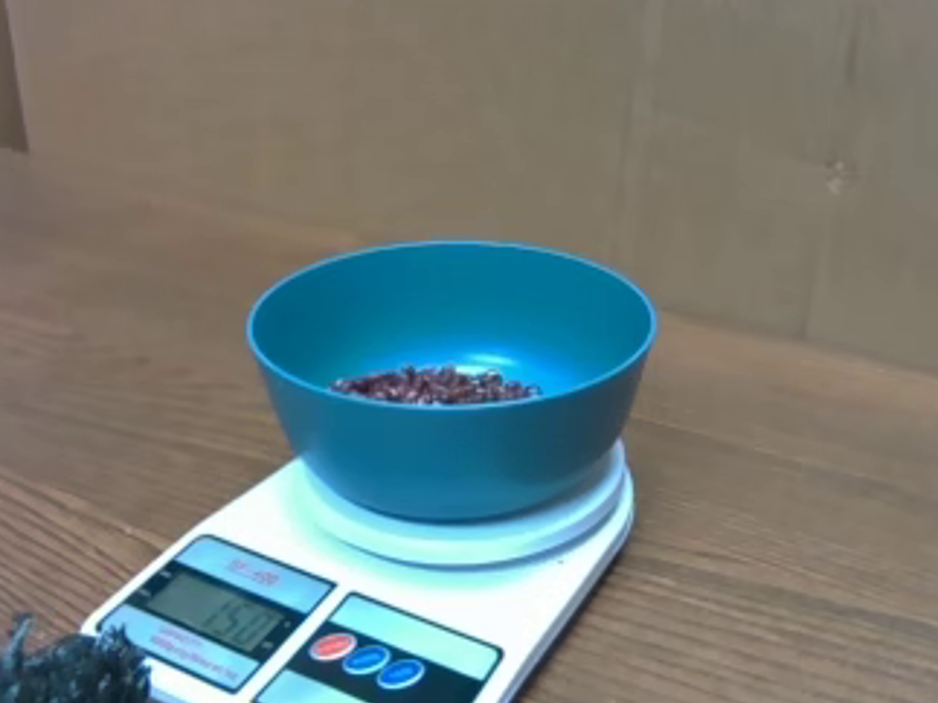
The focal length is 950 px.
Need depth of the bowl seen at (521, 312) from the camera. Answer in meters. I'd say 0.471m.
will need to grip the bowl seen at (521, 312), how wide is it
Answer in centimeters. Around 13.7cm across.
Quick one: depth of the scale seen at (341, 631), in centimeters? Depth: 33.7cm.
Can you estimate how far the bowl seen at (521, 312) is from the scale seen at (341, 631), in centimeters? I'd say 18.7cm.
